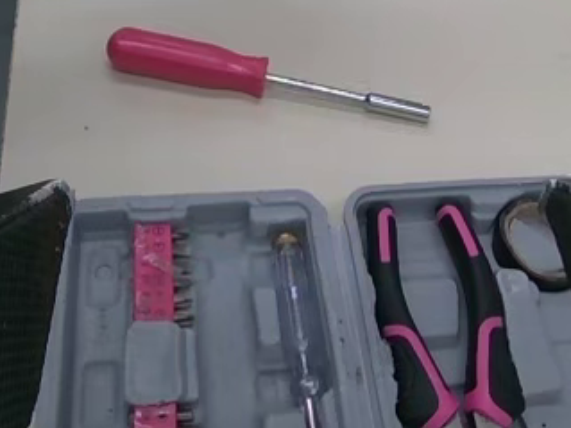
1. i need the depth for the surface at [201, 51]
35.5 centimetres
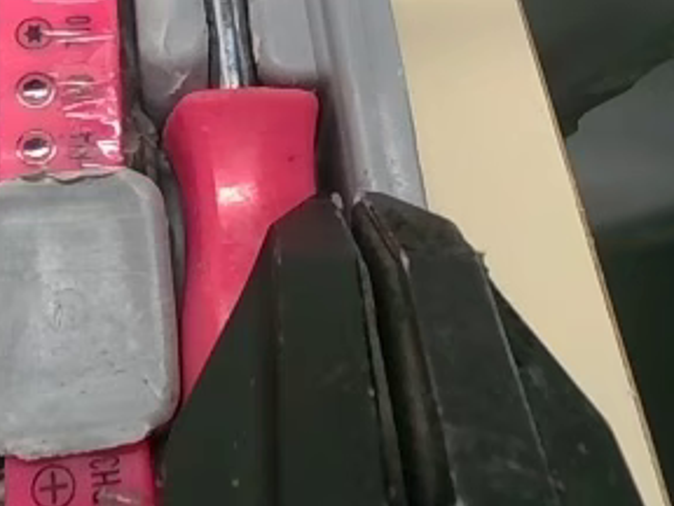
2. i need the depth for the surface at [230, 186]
10.5 centimetres
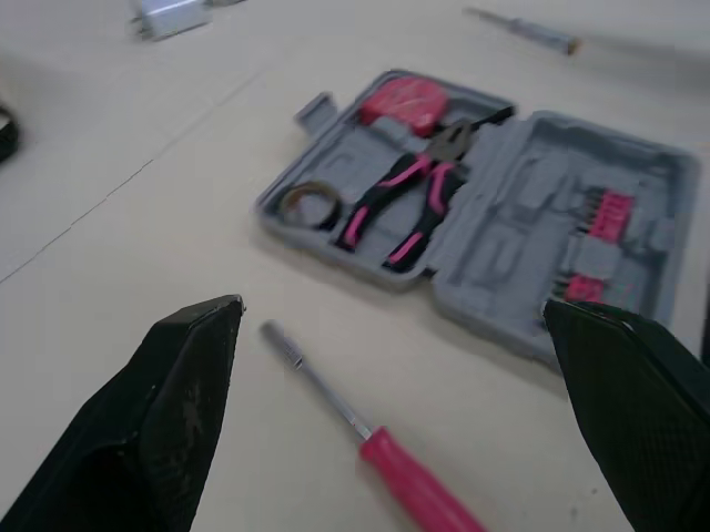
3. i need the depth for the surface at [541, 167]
30.3 centimetres
